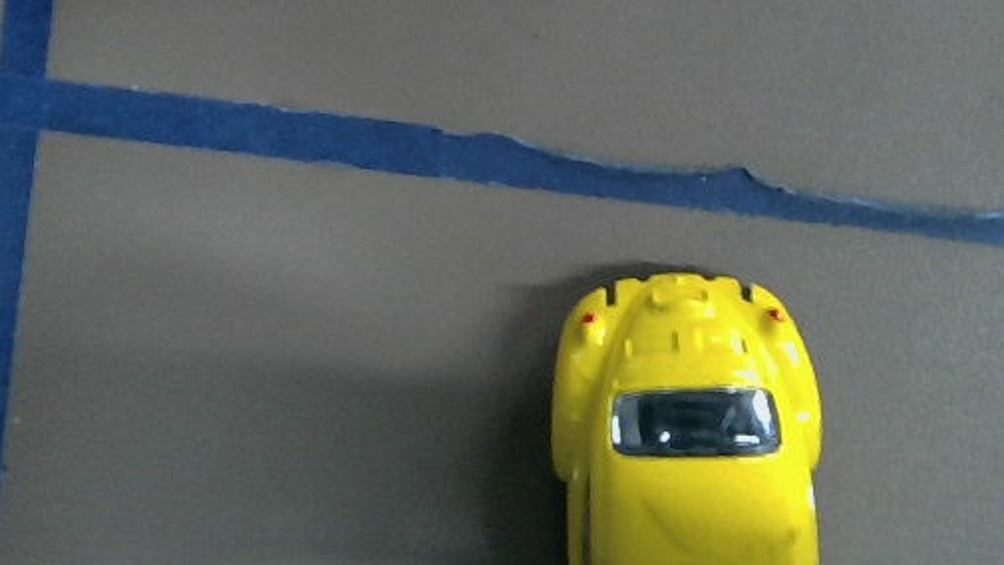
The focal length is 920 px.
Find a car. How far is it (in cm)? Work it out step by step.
Location: (686, 406)
Edges: (553, 463), (816, 463)
Span in pixels = 816 − 553 = 263 px
Real span ≈ 4.3 cm
Depth = focal length × real span ÷ span in pixels = 920 × 4.3 ÷ 263 = 15.0 cm
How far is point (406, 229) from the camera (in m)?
0.178
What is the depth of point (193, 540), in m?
0.178
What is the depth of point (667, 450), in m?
0.142
